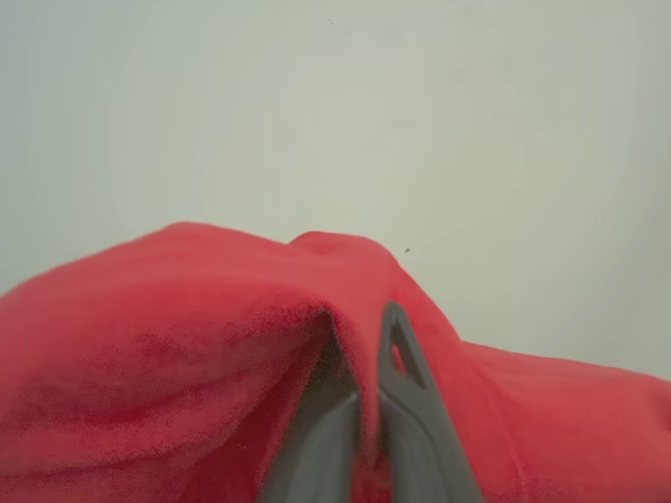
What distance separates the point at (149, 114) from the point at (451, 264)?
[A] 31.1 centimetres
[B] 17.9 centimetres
[A] 31.1 centimetres
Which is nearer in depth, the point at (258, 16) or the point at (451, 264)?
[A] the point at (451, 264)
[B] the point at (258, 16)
[B] the point at (258, 16)
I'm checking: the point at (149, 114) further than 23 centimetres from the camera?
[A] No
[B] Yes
[B] Yes
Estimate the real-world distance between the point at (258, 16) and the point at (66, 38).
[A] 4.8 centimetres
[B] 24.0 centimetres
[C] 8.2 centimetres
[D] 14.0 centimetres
[D] 14.0 centimetres
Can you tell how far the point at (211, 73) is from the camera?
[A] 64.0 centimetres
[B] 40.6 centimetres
[B] 40.6 centimetres
